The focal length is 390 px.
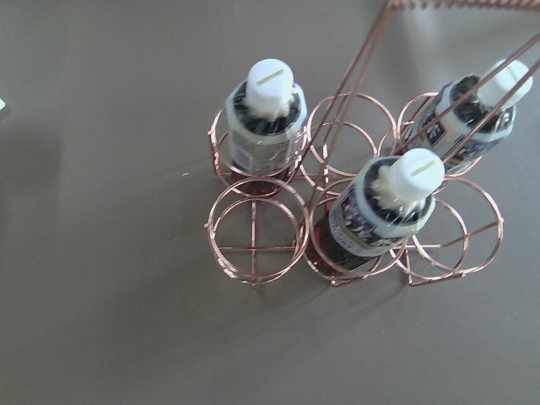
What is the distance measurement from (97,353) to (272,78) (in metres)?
0.322

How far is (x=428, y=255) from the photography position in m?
0.439

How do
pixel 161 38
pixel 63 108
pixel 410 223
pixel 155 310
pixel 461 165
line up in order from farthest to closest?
1. pixel 161 38
2. pixel 63 108
3. pixel 155 310
4. pixel 461 165
5. pixel 410 223

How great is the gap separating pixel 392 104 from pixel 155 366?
16.55 inches

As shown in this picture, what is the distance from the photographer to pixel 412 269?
448 millimetres

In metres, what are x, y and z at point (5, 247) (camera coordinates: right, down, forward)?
(-0.288, 0.047, 0.425)

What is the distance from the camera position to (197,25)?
53.0 centimetres

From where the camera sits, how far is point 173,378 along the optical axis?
15.62 inches

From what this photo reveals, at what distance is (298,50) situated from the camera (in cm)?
52.9

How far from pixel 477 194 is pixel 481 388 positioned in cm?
22.0

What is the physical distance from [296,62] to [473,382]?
0.433m

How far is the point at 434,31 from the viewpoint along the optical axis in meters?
0.553

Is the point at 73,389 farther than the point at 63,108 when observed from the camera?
No

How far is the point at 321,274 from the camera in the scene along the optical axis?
431 millimetres

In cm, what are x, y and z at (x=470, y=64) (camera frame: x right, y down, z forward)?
(27.6, -19.4, 54.0)

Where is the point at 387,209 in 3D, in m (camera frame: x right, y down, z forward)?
(0.084, 0.003, 0.280)

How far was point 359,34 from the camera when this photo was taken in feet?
1.784

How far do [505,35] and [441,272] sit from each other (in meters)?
0.368

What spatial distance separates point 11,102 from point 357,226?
445mm

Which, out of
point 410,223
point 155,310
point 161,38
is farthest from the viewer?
point 161,38

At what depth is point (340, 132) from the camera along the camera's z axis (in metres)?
0.494

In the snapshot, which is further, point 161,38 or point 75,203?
point 161,38
